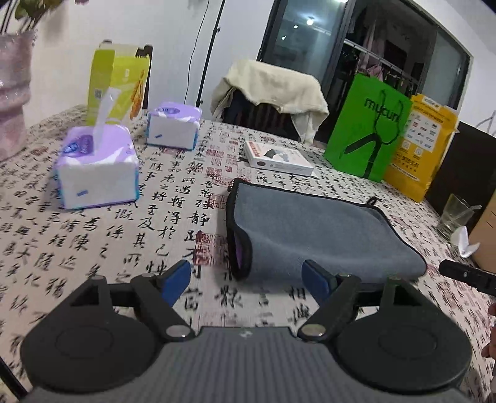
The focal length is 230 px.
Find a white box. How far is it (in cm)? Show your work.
Location: (262, 156)
Opposite edges: (245, 152), (313, 166)
Apparent size = sqrt((313 - 245)**2 + (166 - 152)**2) = 69 px
Real size ~ 14.5 cm
Depth = focal length * real size / apparent size = 230 * 14.5 / 69 = 48.3 cm
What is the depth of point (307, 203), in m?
0.35
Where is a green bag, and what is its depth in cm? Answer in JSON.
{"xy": [369, 128], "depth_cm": 51.5}
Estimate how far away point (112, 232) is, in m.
0.21
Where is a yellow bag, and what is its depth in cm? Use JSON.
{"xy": [431, 123], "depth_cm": 47.8}
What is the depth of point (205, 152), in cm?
44.6
